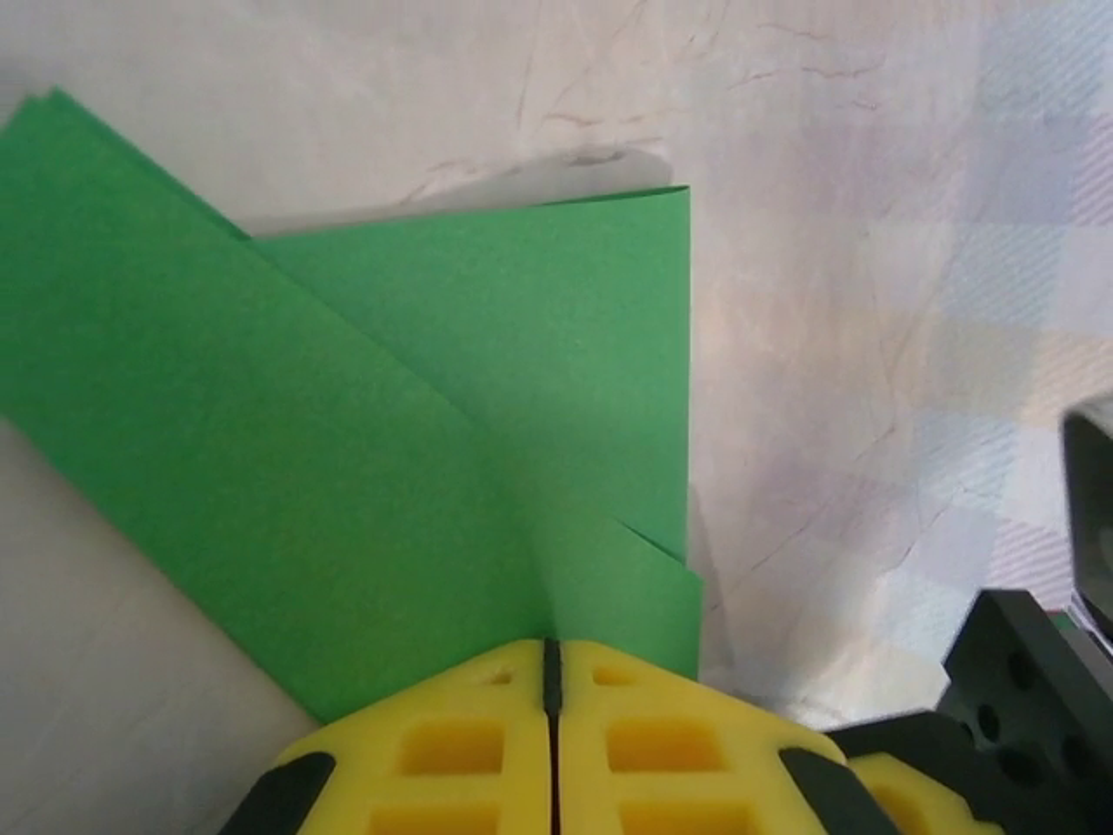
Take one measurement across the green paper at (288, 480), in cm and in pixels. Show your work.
Real size ≈ 2.8 cm
Edges: (197, 601), (387, 351)
Size in pixels = √((387 - 197)² + (601 - 351)²) = 314 px
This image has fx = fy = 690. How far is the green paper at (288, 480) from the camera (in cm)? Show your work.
Distance = focal length × real size / size in pixels = 690 × 2.8 / 314 = 6.2 cm
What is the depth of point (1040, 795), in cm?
10.3
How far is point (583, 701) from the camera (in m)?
0.072
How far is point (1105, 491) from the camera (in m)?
0.082
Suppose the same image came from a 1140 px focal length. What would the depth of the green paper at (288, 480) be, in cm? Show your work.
Distance = focal length × real size / size in pixels = 1140 × 2.8 / 314 = 10.2 cm
